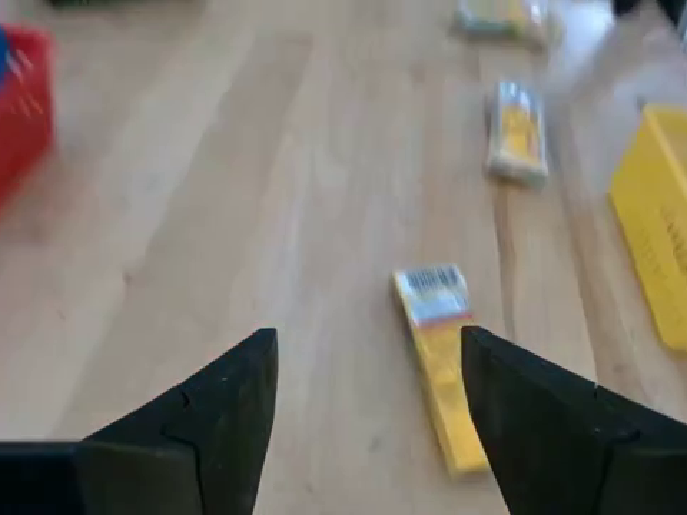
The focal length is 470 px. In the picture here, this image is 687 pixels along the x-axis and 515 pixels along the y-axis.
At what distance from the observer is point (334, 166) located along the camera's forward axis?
0.291 meters

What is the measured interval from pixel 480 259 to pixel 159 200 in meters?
0.183

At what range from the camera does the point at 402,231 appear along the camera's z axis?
0.272 m

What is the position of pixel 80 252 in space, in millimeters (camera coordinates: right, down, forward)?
(-130, -3, 223)

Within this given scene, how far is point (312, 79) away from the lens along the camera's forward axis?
340 mm

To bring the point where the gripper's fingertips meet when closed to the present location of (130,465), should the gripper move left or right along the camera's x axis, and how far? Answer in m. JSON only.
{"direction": "left", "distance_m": 0.025}

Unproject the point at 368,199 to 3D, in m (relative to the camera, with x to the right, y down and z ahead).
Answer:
(0.015, -0.035, 0.281)

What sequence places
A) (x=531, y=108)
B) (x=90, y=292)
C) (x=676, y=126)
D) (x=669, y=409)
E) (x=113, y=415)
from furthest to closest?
(x=531, y=108) > (x=676, y=126) > (x=669, y=409) > (x=90, y=292) > (x=113, y=415)

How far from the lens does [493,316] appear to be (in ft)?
0.821

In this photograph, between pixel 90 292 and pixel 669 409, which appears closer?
pixel 90 292

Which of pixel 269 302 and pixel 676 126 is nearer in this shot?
pixel 269 302

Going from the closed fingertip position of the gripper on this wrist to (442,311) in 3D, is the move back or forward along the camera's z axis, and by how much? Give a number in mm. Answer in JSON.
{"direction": "forward", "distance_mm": 110}

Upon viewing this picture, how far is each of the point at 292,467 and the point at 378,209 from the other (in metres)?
0.151

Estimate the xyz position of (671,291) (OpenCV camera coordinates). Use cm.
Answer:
(17.2, 1.8, 24.9)

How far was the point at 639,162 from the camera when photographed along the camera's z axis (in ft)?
0.943

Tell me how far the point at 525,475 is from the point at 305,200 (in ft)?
0.687

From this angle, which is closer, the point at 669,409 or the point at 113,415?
the point at 113,415

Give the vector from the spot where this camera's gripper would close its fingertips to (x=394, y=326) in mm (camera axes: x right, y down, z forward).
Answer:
(20, 14, 126)

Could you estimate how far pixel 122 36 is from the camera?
326 millimetres

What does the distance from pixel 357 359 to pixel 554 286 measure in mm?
128

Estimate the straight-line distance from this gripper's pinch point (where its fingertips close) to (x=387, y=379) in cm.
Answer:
11.6

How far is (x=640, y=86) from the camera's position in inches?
17.08

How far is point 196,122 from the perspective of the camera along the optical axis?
28.9cm

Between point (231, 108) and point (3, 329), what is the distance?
186 mm

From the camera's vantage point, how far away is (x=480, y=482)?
200 mm

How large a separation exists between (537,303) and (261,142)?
0.621 feet

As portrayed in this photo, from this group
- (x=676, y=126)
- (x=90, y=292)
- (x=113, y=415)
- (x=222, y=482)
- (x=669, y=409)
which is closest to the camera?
(x=222, y=482)
